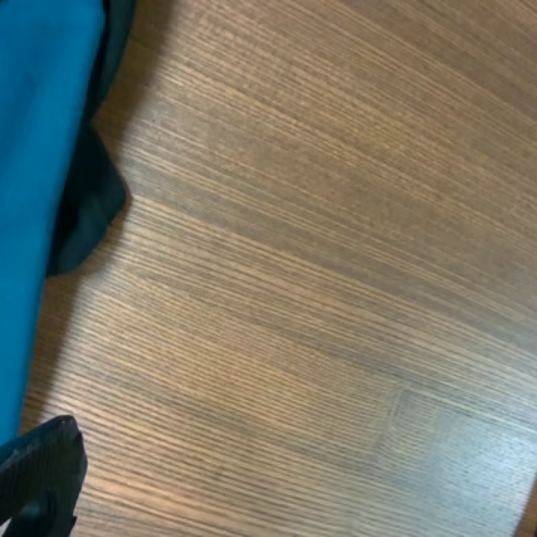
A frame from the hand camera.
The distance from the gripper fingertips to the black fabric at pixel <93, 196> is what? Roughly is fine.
Around 16 cm, I'd say.
